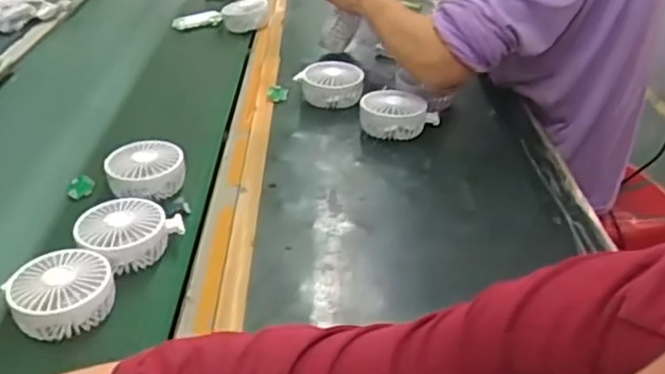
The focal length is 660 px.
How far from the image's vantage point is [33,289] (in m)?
0.567

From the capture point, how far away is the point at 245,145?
0.855 meters

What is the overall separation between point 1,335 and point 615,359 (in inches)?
21.05

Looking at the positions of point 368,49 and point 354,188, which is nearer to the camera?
point 354,188

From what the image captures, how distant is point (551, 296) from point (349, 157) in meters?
0.549

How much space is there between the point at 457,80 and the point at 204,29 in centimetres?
58.3

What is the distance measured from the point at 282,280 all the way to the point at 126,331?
0.515 feet

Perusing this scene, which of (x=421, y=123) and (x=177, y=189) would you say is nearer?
(x=177, y=189)

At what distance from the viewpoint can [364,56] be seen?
1145mm

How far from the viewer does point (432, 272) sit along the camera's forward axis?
25.67 inches

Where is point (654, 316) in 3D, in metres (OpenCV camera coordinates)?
(0.118, 0.047, 0.240)

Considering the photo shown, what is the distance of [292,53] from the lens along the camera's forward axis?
110.6 cm

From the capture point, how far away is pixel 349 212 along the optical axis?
72.8cm

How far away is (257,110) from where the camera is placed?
0.941 metres

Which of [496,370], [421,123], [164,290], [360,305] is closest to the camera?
[496,370]

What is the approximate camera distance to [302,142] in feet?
2.783

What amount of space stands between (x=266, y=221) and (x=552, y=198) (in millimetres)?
326

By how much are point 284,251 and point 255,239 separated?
3.2 cm

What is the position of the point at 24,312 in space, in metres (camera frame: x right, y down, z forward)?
(-0.258, 0.105, 0.550)

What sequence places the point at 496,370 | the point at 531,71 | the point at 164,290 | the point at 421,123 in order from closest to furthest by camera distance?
the point at 496,370 < the point at 164,290 < the point at 421,123 < the point at 531,71

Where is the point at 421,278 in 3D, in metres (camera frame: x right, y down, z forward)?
(0.088, 0.090, 0.645)

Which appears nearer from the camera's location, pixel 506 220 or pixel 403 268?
pixel 403 268

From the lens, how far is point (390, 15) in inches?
32.89
